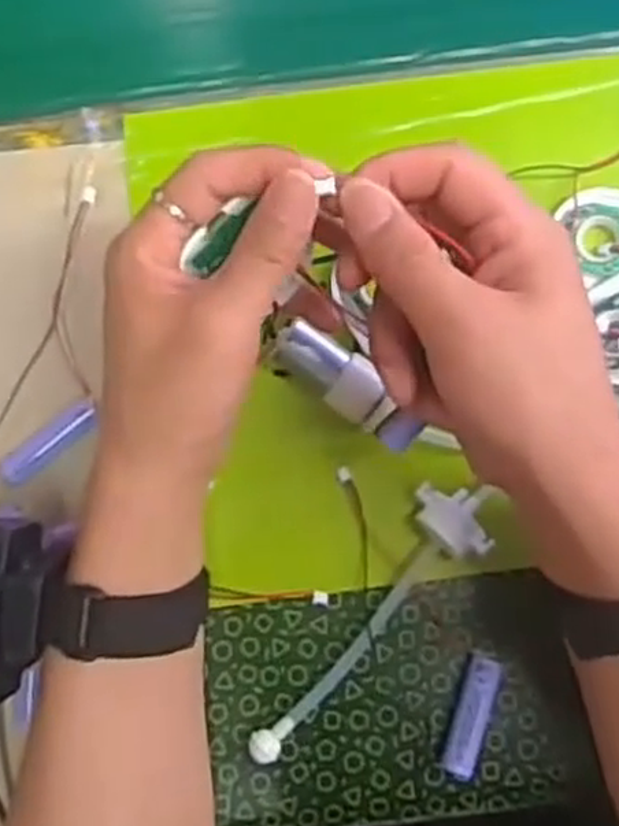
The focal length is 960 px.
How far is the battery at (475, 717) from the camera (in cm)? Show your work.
Edge pixels: (488, 655), (454, 782)
Actual size ≈ 5.7 cm
Size in the image = √((488 - 454)² + (782 - 655)²) = 131 px
Depth = focal length · actual size / size in the image = 960 · 5.7 / 131 = 41.8 cm
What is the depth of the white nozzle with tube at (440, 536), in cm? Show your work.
Edge pixels: (462, 488), (274, 764)
Actual size ≈ 14.6 cm
Size in the image = √((462 - 274)² + (764 - 488)²) = 334 px
Depth = focal length · actual size / size in the image = 960 · 14.6 / 334 = 42.0 cm
